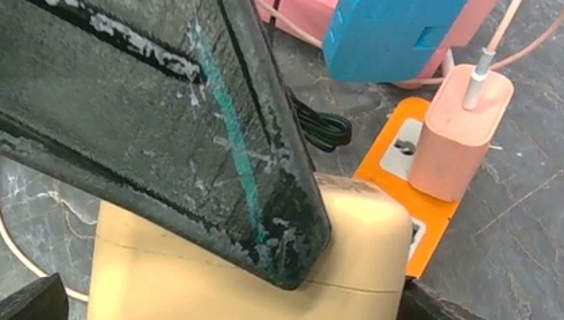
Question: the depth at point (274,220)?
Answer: 9.0 centimeters

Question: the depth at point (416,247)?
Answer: 26.3 centimeters

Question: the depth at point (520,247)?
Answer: 29.9 centimeters

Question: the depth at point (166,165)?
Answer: 8.9 centimeters

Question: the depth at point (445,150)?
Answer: 24.6 centimeters

